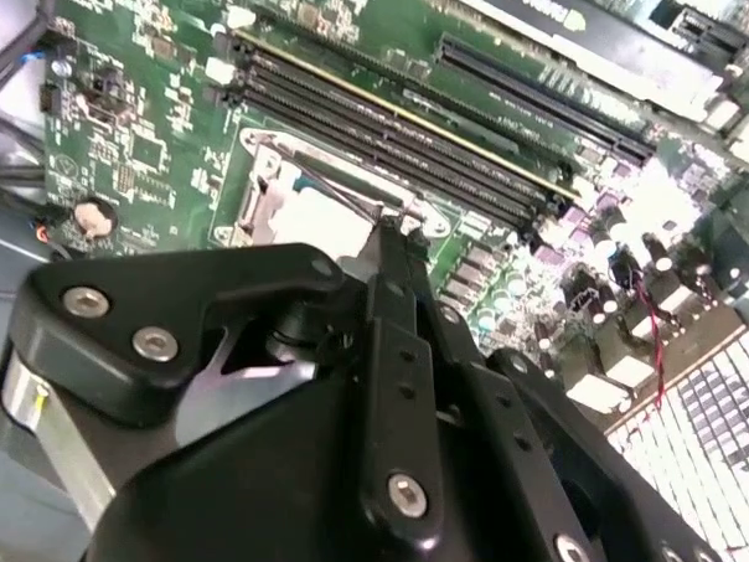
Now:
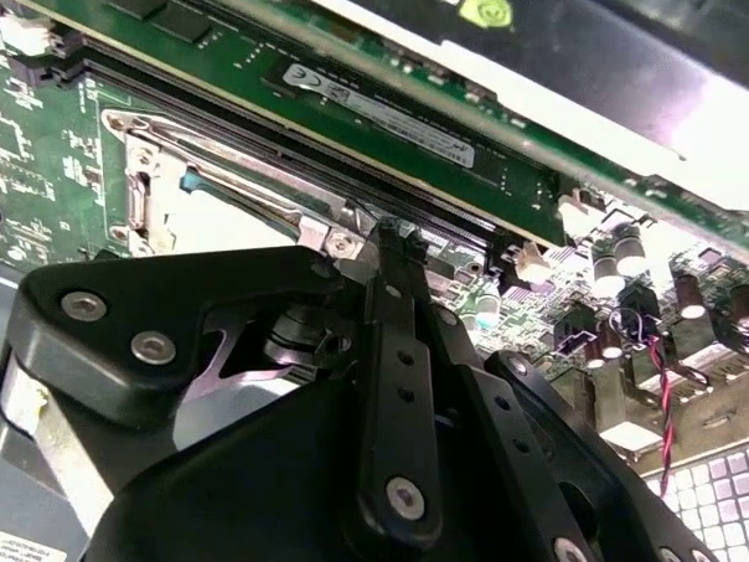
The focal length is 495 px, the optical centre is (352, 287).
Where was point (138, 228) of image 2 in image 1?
[244, 227]
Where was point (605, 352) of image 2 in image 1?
[605, 307]
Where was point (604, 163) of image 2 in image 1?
[623, 94]
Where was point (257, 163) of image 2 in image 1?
[352, 167]
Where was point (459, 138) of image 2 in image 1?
[506, 140]
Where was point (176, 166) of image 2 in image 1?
[292, 170]
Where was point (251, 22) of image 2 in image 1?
[374, 66]
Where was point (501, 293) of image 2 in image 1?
[531, 256]
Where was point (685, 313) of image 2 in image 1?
[658, 265]
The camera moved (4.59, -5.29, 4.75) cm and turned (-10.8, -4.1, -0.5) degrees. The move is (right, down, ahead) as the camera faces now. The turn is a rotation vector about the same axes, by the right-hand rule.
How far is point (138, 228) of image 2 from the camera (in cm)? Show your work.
In image 1: (244, 227)
Lens distortion: small
With the camera's turn undone = (244, 227) rotated by (10.8, 4.1, 0.5) degrees = (278, 130)
Shift in x = 278 − 138 = 140 px
Pixels from centre = 278 − 352 = -74 px
Depth = (focal length × move right − pixels from centre × move ahead) / shift = (495 × 4.59 − (-74) × 4.75) / 140 = (2272.05 − (-351.5)) / 140 = 2623.55 / 140 = 18.7 cm
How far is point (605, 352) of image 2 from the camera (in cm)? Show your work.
In image 1: (605, 307)
Lens distortion: small
With the camera's turn undone = (605, 307) rotated by (10.8, 4.1, 0.5) degrees = (655, 214)
Shift in y = 214 − 352 = -138 px
Pixels from centre = 214 − 287 = -73 px
Depth = (focal length × move down − pixels from centre × move ahead) / shift = (495 × (-5.29) − (-73) × 4.75) / (-138) = (-2618.55 − (-346.75)) / (-138) = -2271.8 / (-138) = 16.5 cm
